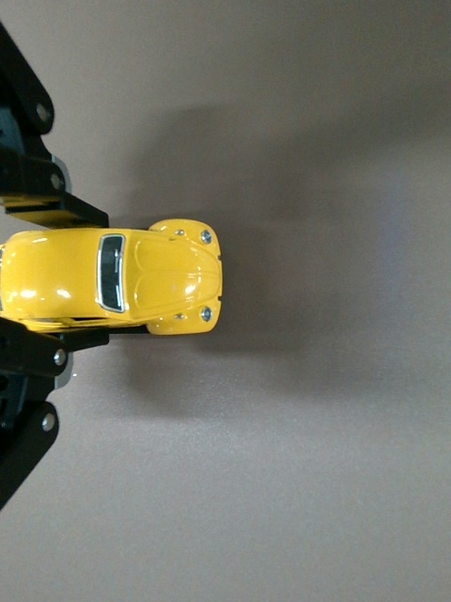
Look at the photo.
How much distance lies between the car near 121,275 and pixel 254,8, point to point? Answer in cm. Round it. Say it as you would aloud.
Fifteen centimetres
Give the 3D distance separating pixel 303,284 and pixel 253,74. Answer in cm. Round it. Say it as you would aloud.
Ten centimetres
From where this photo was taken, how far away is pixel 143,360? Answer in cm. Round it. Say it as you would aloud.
Sixteen centimetres
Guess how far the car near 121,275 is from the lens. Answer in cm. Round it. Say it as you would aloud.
Thirteen centimetres
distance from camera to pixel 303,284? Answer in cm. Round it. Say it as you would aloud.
Fifteen centimetres
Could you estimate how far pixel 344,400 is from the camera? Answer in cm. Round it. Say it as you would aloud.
Fifteen centimetres
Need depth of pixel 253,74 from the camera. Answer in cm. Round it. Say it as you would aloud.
Seventeen centimetres
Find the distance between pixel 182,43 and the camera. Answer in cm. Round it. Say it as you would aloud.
Eighteen centimetres
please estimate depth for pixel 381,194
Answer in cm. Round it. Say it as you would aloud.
Fifteen centimetres
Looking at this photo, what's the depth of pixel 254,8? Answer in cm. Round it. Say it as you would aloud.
Seventeen centimetres
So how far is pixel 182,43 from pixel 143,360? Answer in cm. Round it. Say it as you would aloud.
Fifteen centimetres
